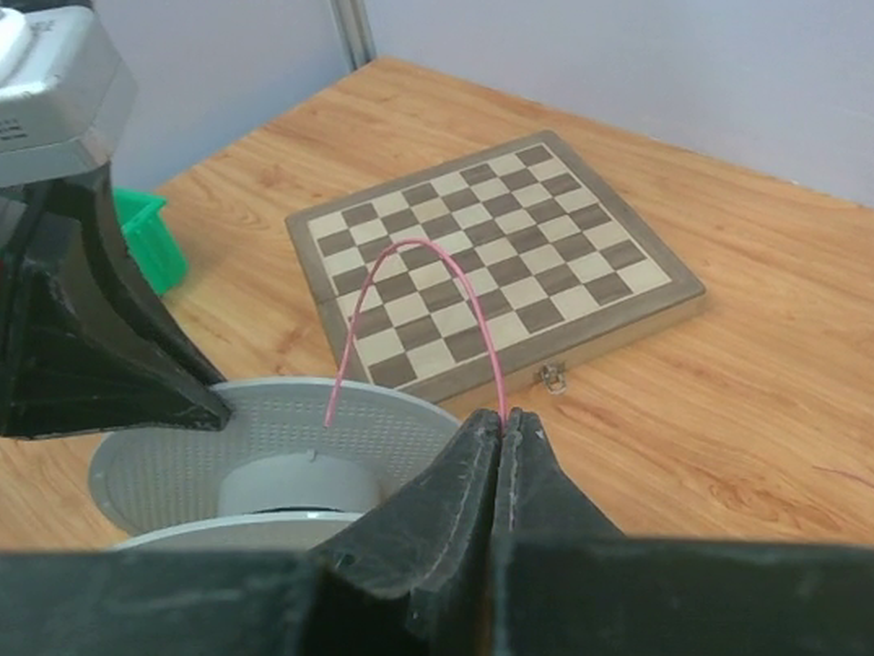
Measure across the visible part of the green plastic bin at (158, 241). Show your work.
Real size ≈ 9.0 cm
Edges: (135, 192), (169, 289)
Apparent size = √((169 - 135)² + (289 - 192)²) = 103 px
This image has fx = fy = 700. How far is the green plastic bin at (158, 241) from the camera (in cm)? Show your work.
Distance = focal length × real size / apparent size = 700 × 9.0 / 103 = 61.2 cm
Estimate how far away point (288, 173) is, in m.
0.77
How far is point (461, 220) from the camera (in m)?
0.64
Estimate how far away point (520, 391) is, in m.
0.53
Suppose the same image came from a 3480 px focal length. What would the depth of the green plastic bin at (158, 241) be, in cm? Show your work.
Distance = focal length × real size / apparent size = 3480 × 9.0 / 103 = 304.1 cm
